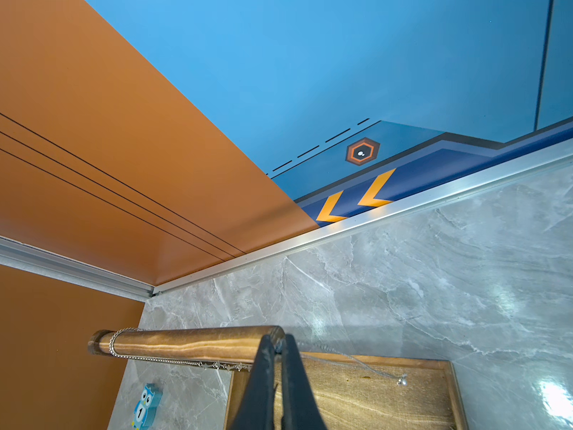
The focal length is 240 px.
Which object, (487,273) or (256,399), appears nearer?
(256,399)

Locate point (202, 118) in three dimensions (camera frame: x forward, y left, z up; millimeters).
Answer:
(292, 104, 112)

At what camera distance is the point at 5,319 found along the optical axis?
51.1 centimetres

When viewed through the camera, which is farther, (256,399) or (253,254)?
(253,254)

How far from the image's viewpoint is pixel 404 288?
0.34 m

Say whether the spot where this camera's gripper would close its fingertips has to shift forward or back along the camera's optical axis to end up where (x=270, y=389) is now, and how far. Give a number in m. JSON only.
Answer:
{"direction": "back", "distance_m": 0.027}

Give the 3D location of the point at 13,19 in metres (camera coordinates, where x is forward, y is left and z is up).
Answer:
(0.209, 0.253, 0.168)

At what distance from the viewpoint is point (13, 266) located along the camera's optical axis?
21.22 inches

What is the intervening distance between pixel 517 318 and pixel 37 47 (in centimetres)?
55.2

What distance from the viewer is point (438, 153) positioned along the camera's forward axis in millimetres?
342

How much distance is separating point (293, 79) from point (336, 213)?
0.827 feet

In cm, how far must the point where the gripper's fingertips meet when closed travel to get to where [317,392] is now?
30.2

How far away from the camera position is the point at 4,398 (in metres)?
0.48

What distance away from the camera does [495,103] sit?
0.29 m

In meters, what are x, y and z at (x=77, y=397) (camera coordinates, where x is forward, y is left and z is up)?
(0.568, 0.504, -0.410)

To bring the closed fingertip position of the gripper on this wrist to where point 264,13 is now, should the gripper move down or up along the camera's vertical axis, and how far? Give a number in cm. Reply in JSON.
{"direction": "up", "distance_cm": 21.6}

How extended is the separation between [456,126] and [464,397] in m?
0.28

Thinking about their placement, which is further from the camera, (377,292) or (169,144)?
(377,292)

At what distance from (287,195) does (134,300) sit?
634 mm

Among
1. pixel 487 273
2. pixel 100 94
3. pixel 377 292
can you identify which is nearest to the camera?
pixel 100 94

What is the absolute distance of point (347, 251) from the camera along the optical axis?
0.41 meters

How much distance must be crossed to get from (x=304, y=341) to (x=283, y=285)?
3.96 inches

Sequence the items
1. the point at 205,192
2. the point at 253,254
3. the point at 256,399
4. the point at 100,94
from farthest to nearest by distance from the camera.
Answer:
the point at 253,254 > the point at 205,192 > the point at 100,94 > the point at 256,399

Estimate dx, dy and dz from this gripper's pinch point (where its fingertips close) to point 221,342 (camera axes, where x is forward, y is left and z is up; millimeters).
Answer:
(51, 37, -24)

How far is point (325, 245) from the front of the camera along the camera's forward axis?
43.8 centimetres

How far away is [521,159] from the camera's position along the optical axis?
1.067ft

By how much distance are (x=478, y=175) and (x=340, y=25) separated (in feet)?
0.91
